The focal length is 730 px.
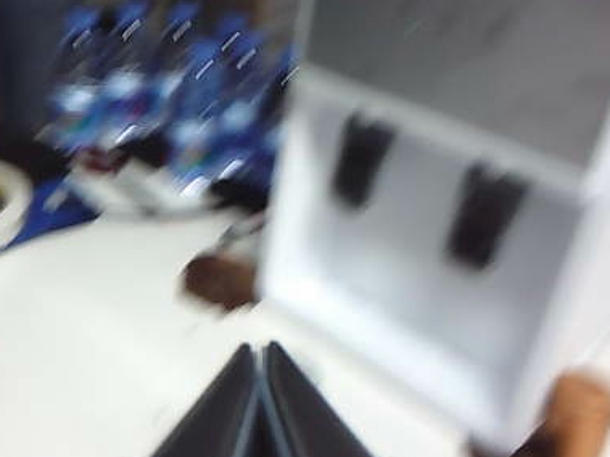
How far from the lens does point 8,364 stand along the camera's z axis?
21.79 inches

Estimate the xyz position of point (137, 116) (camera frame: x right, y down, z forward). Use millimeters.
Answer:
(-222, -148, 952)

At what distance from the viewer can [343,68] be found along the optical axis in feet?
1.718

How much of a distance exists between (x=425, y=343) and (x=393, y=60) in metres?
0.254

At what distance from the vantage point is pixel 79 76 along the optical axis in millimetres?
849

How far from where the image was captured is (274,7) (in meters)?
2.506

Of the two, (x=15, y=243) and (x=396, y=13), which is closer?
(x=396, y=13)

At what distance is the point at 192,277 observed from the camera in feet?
2.281

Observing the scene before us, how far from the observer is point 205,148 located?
2.740 ft

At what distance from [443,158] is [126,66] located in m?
0.510

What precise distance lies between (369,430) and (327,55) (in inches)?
11.01

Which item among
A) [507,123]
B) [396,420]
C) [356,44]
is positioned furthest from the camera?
[396,420]

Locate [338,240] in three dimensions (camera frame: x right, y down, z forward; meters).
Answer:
(0.030, 0.010, 0.656)

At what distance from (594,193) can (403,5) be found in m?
0.167

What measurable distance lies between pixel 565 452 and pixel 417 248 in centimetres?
17.7

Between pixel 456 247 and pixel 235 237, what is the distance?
11.66 inches

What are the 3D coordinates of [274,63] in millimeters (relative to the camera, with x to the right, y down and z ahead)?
(-37, -203, 889)

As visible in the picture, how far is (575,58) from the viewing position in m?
0.426

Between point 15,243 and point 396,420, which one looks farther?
point 15,243

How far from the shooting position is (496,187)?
500 mm

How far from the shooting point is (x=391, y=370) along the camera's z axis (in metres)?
0.605

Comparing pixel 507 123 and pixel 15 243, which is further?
pixel 15 243

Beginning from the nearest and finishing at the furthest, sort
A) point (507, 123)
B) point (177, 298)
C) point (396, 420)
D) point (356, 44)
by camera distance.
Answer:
1. point (507, 123)
2. point (356, 44)
3. point (396, 420)
4. point (177, 298)
